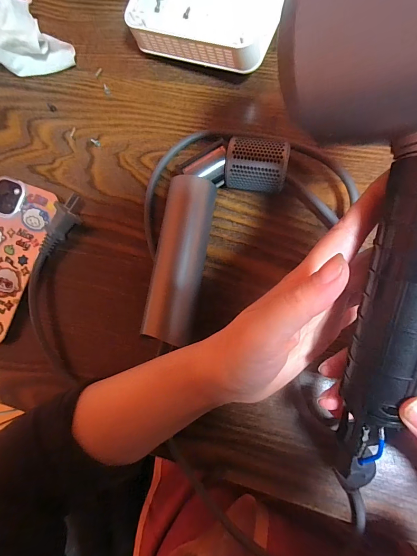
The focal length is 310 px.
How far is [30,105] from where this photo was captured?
0.952 feet

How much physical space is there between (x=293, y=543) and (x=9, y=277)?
0.324 meters

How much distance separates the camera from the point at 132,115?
0.913ft

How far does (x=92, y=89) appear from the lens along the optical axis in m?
0.286

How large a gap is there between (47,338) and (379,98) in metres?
0.278

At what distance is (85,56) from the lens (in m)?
0.289

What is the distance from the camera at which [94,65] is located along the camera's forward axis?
0.286 metres

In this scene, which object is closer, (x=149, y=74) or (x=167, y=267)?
(x=167, y=267)

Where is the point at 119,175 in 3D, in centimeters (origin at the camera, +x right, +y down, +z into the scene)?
(-8.0, -9.2, 27.4)

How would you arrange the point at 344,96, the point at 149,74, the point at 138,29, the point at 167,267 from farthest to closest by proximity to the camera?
the point at 149,74 → the point at 138,29 → the point at 167,267 → the point at 344,96

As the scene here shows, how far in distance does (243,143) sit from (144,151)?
0.318ft

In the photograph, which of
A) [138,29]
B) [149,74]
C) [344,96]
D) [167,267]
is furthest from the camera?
[149,74]

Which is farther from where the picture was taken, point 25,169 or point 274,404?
point 25,169

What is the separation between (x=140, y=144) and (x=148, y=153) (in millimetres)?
11

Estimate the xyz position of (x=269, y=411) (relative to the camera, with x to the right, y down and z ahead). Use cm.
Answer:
(4.8, 10.5, 24.0)

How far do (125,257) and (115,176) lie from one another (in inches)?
2.96

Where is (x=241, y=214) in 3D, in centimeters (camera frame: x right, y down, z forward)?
(2.8, -5.4, 25.7)

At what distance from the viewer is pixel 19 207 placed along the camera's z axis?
0.269 meters

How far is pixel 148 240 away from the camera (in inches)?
10.24

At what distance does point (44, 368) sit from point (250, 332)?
21.5 centimetres

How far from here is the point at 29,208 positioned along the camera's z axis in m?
0.269

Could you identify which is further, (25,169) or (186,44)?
(25,169)

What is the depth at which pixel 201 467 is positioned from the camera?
240mm
